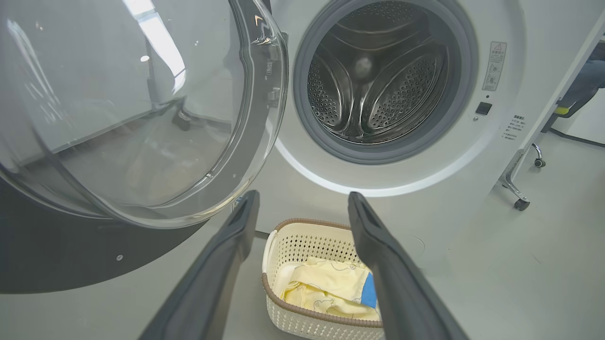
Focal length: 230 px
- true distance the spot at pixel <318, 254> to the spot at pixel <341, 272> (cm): 10.2
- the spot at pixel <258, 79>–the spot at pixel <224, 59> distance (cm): 5.2
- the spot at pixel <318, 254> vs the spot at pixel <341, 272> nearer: spot at pixel <341, 272>
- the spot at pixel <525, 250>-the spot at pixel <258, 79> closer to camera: spot at pixel <258, 79>
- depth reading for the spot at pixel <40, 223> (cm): 18.4
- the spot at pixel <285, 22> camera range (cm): 40.2
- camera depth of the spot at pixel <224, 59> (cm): 28.5
